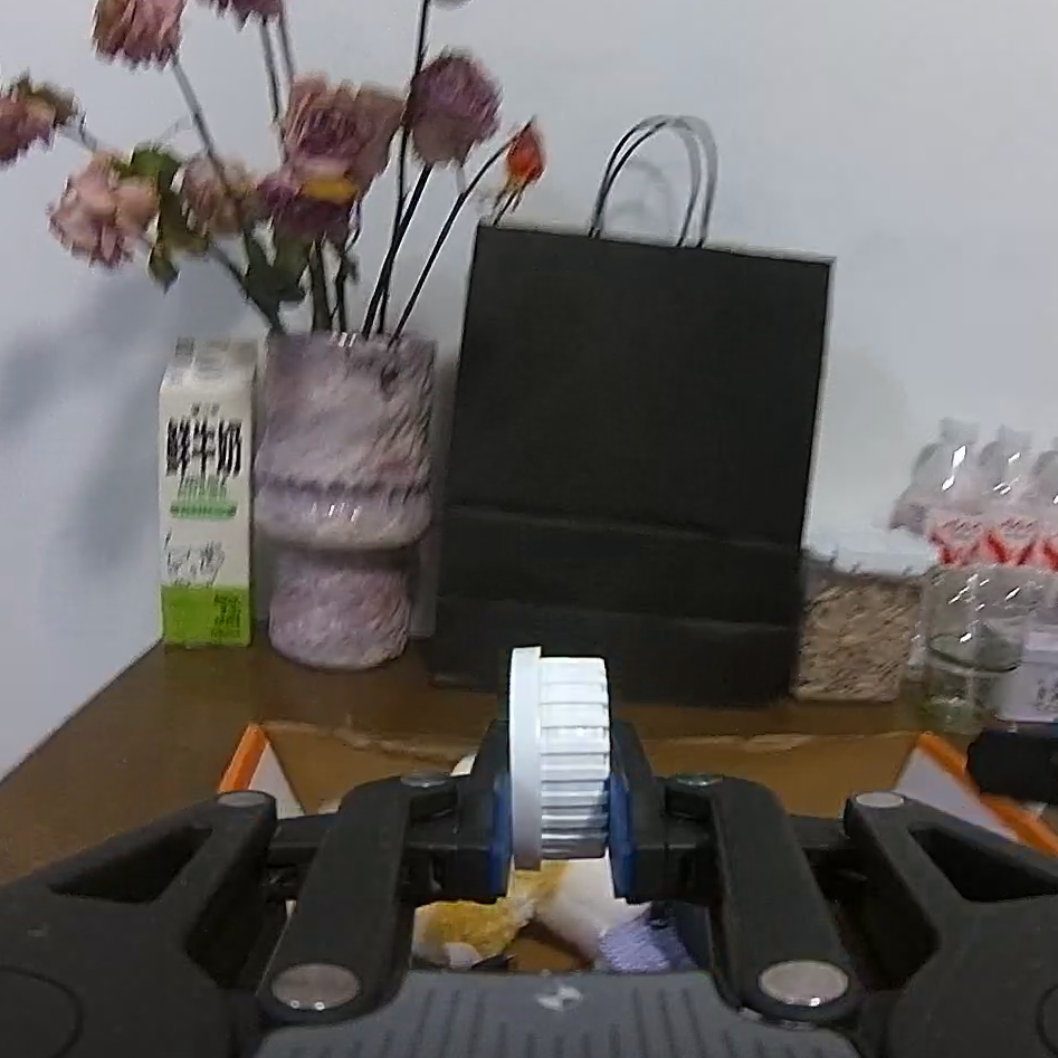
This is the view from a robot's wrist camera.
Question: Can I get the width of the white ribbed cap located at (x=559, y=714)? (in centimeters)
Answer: 1.4cm

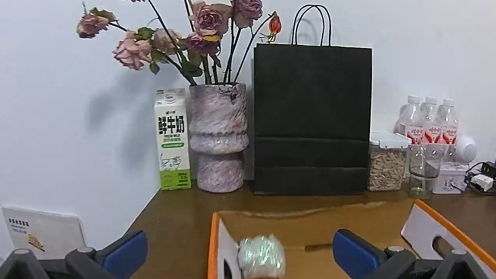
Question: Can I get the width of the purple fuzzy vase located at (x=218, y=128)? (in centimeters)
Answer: 12.8cm

